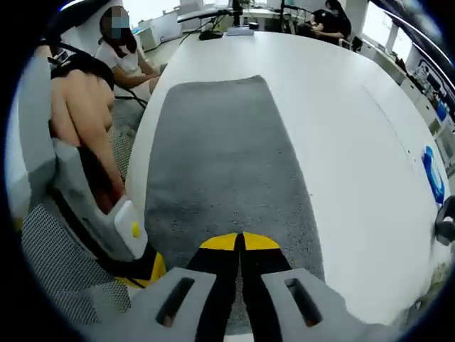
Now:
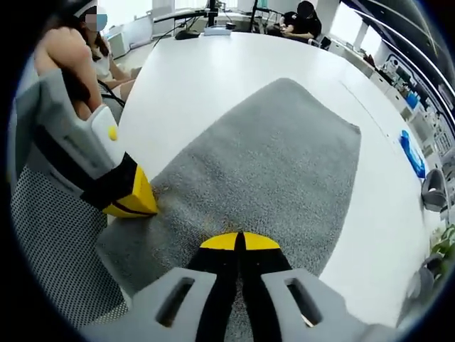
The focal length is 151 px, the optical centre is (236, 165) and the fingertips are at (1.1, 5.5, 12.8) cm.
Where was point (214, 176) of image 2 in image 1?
[217, 182]
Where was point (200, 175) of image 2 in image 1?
[204, 181]
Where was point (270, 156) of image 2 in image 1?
[273, 165]
